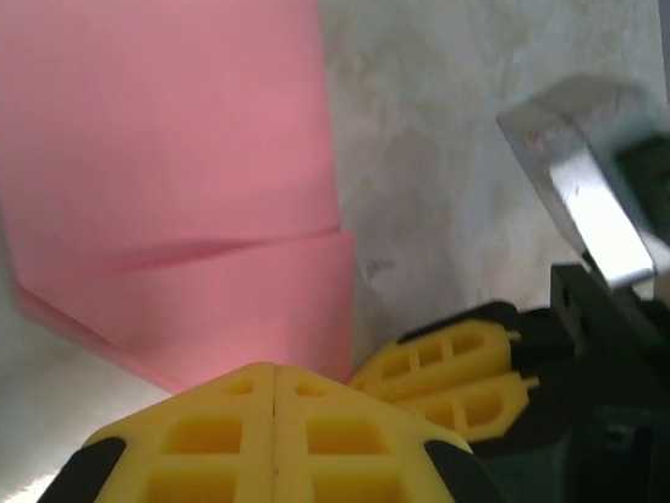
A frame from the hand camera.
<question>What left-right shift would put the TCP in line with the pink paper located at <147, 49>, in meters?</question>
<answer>left: 0.032</answer>
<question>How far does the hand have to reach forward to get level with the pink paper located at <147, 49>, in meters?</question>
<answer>0.054</answer>
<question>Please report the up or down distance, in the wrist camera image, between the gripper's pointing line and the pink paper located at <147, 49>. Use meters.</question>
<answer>up: 0.056</answer>
